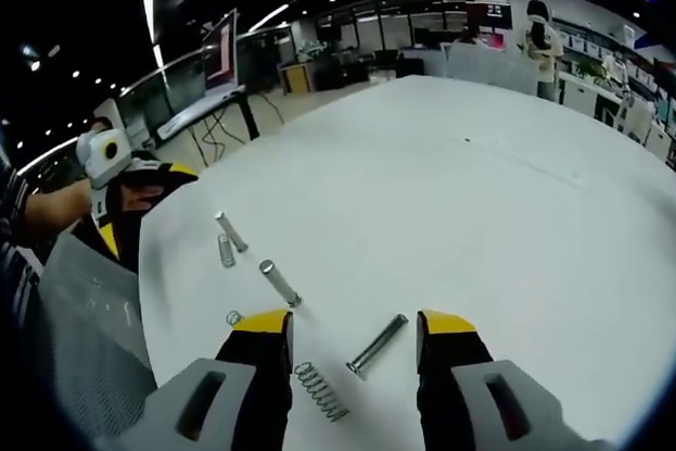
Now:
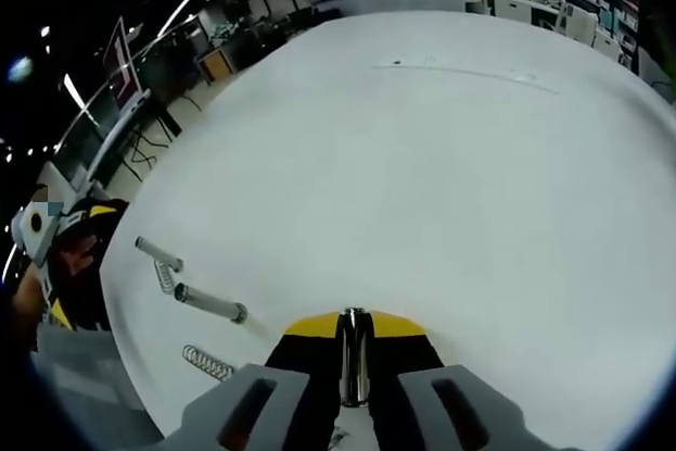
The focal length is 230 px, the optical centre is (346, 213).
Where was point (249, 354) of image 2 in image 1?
hidden
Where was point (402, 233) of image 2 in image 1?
[436, 278]
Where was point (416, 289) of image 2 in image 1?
hidden
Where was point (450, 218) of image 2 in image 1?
[473, 277]
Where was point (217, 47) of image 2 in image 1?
[302, 62]
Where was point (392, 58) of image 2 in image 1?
[463, 134]
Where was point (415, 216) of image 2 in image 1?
[448, 269]
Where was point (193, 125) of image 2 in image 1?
[272, 134]
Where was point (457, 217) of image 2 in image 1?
[478, 277]
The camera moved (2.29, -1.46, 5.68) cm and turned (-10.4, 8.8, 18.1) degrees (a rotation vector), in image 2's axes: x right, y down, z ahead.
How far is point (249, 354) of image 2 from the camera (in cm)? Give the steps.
In image 1: hidden, so can't triangulate
Depth by eye ≈ 13.3 cm
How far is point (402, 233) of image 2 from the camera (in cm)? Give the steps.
In image 1: (436, 278)
Lens distortion: too large to triangulate
Depth by eye ≈ 15.5 cm
